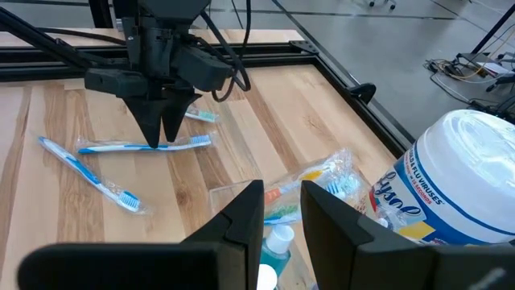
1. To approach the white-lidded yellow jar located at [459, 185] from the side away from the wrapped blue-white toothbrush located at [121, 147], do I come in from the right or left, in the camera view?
right
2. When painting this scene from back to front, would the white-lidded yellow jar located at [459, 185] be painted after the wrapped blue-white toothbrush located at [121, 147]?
yes
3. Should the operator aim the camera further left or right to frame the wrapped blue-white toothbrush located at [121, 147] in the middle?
left
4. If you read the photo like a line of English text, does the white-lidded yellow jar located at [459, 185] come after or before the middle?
after
